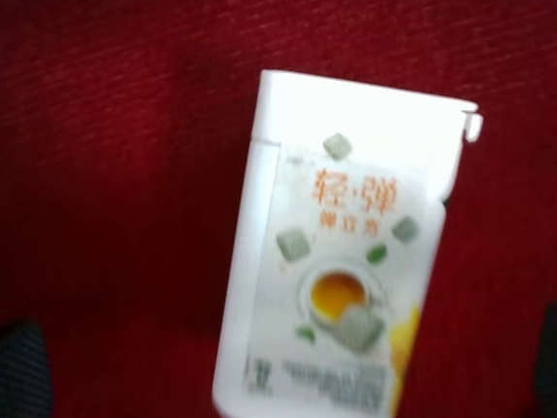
In this photo, does the carton at pixel x=340, y=262 lie less than 7 cm from the point the shot was taken from? True or false? False
depth of pixel x=17, y=216 relative to pixel x=332, y=299, how much more
A rough figure will do. Roughly 4 cm
What's the depth to pixel x=165, y=116? A rough figure will do. Roughly 16 cm
So how far away from us is pixel x=330, y=67 in this picture? A rough figure will do. Roughly 15 cm
Which is farther out, pixel x=90, y=176 or pixel x=223, y=339? Pixel x=90, y=176
how far between the carton at pixel x=340, y=262 and pixel x=223, y=339
A rough figure will do. Roughly 3 cm
how far between pixel x=165, y=116 and pixel x=90, y=176
A rough figure will do. Roughly 3 cm
If I'm looking through this camera, how far away is pixel x=397, y=14? A rough figure will do. Roughly 15 cm
